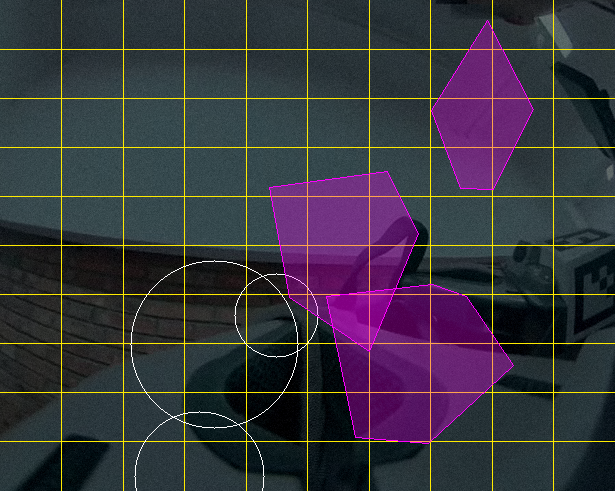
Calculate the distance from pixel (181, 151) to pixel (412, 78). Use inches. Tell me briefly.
Around 83.2 inches.
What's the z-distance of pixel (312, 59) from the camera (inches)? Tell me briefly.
52.9 inches from the camera.
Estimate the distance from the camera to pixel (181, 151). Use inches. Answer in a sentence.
That's 27.1 inches.
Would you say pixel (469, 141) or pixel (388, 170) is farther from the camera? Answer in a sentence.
Pixel (469, 141) is farther.
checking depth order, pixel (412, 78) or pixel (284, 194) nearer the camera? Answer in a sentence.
It's pixel (284, 194).
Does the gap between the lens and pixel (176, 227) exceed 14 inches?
Yes.
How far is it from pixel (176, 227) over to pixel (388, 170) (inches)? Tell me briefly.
Around 37.9 inches.
